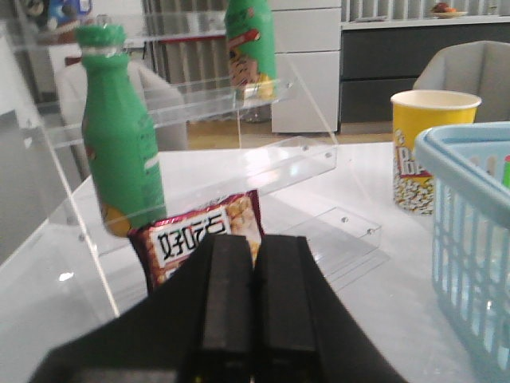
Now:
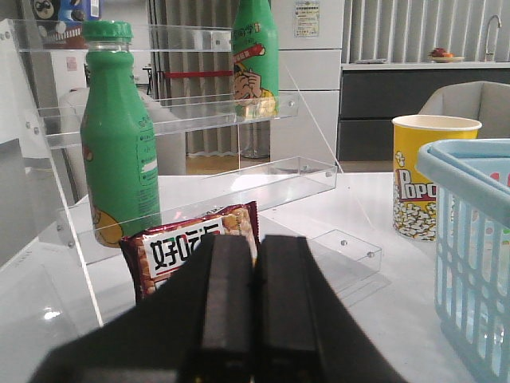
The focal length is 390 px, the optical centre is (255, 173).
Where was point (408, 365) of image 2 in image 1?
[405, 341]
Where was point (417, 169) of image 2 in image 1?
[415, 156]
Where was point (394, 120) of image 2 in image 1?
[393, 98]
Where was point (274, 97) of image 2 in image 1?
[271, 81]
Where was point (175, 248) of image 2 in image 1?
[182, 239]
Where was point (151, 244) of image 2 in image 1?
[158, 237]
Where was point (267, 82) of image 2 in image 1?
[264, 66]
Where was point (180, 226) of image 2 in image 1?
[185, 218]
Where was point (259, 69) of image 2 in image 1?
[255, 54]
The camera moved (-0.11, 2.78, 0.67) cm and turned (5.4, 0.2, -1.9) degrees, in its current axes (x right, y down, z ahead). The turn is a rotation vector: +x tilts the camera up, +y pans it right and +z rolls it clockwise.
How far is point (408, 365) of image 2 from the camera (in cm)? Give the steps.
In image 1: (405, 341)
Lens distortion: small
With the camera's turn undone = (405, 341) rotated by (-5.4, -0.2, 1.9) degrees = (404, 391)
Disparity in y = 391 - 365 = 26 px
Pixels from centre = 391 - 173 = 218 px
Depth = (focal length · move down - pixels from centre · move ahead) / disparity = (390 · 2.78 - 218 · 0.67) / 26 = (1084.2 - 146.06) / 26 = 938.14 / 26 = 36.1 cm
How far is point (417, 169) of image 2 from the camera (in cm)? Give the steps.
In image 1: (415, 156)
Lens distortion: small
With the camera's turn undone = (415, 156) rotated by (-5.4, -0.2, 1.9) degrees = (413, 198)
Disparity in y = 198 - 169 = 29 px
Pixels from centre = 198 - 173 = 25 px
Depth = (focal length · move down - pixels from centre · move ahead) / disparity = (390 · 2.78 - 25 · 0.67) / 29 = (1084.2 - 16.75) / 29 = 1067.45 / 29 = 36.8 cm
